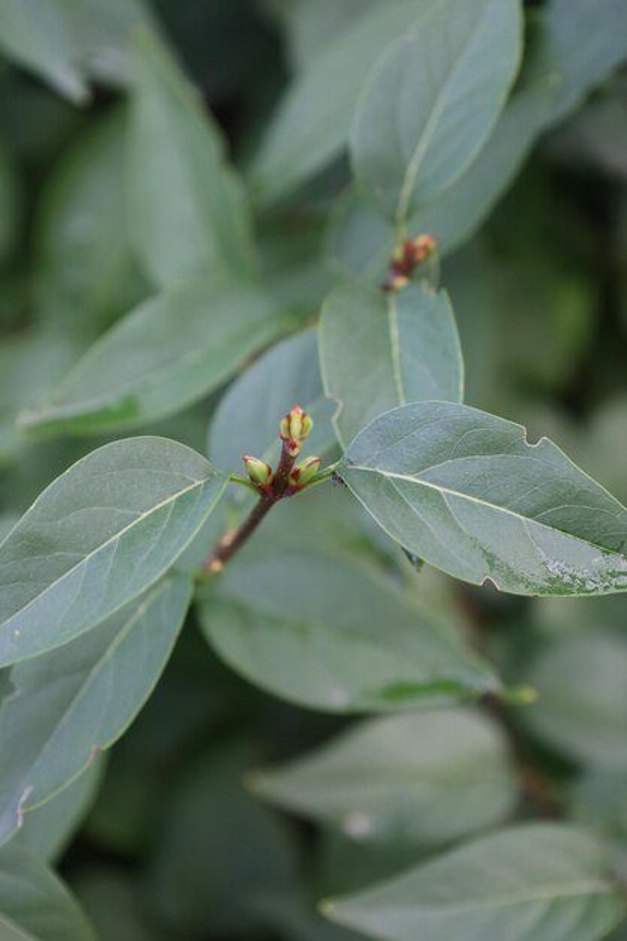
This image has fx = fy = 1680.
- What is the Euclidean distance between the dark green leaf at <403, 780> and the bud cluster at <286, 466>? (in cm) Format: JSON
- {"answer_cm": 13.2}
- How wide does the dark green leaf at <403, 780> measure? (in cm) Format: JSON
- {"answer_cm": 2.7}
- Could you tell me how long the dark green leaf at <403, 780> is in the real world? (in cm) Format: JSON
- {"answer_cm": 5.7}
- I'm curious how wide the bud cluster at <286, 466> is. (in cm) Format: JSON
- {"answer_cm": 1.4}
- Which of the brown twig at <253, 516> and the dark green leaf at <403, 780> is at the front, depth-wise? Format: JSON
- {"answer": "brown twig"}
- From the camera's point of view, is the bud cluster at <286, 466> or the green leaf at <333, 620> farther away? Format: JSON
- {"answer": "green leaf"}
- Next, the distance between the brown twig at <253, 516> and the green leaf at <333, 620>. (in cm) Format: JSON
- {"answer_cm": 6.8}
